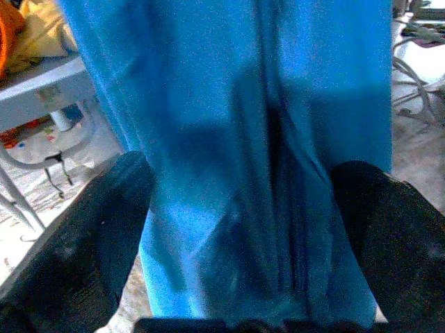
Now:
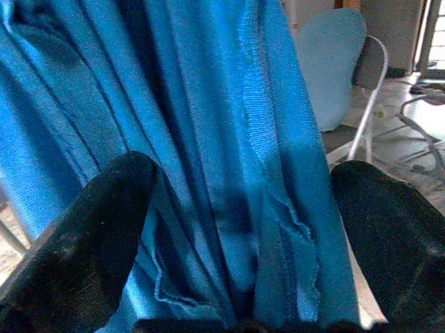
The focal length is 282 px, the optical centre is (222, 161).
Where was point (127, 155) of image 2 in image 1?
on the gripper
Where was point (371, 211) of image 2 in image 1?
on the gripper
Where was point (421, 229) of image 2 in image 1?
on the gripper
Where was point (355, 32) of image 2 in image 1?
out of view
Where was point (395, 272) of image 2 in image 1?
on the gripper
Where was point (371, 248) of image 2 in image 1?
on the gripper
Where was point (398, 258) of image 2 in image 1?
on the gripper
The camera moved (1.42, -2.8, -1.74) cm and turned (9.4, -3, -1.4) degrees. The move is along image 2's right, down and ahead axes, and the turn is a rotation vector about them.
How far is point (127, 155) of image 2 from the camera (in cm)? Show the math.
Match in image 1: it moves with the camera, so can't triangulate
Depth by eye ≈ 8.9 cm
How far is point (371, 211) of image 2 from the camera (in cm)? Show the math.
Match in image 1: it moves with the camera, so can't triangulate
Depth by eye ≈ 7.9 cm
